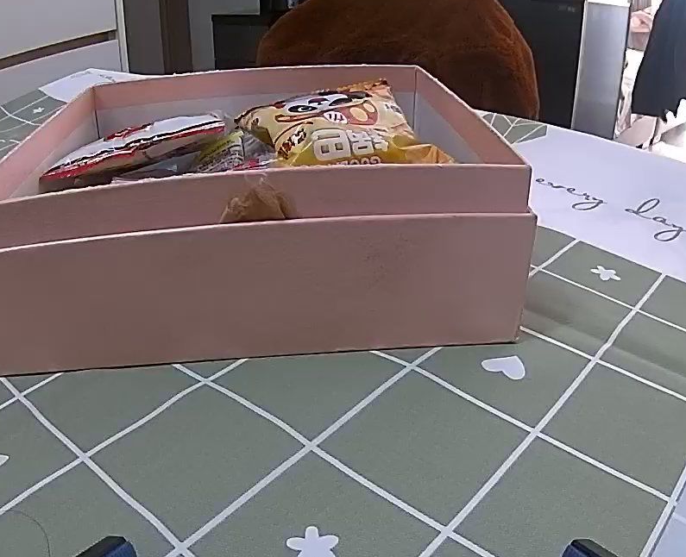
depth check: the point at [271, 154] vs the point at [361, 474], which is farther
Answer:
point at [271, 154]
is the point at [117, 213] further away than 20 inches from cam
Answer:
no
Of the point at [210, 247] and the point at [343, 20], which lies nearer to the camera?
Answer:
point at [210, 247]
